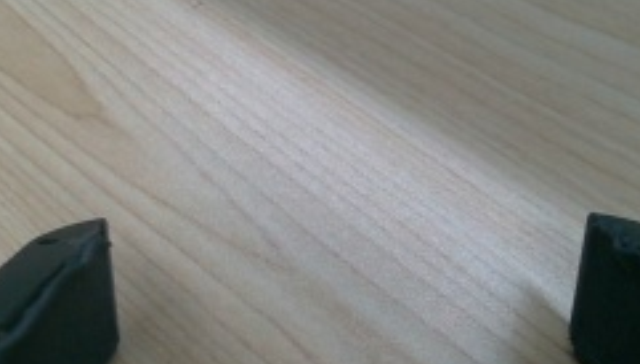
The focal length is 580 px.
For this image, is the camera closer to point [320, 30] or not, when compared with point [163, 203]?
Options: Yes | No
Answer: No
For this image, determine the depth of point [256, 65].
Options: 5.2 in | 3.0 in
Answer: 5.2 in
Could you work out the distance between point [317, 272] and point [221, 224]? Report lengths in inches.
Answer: 0.8 in
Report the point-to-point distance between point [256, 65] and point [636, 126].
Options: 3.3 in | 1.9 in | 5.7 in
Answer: 3.3 in
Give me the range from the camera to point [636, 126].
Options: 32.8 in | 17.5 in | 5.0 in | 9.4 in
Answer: 5.0 in
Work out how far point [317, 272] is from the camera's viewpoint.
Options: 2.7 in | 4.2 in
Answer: 4.2 in
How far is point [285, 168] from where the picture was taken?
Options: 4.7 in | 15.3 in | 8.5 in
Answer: 4.7 in
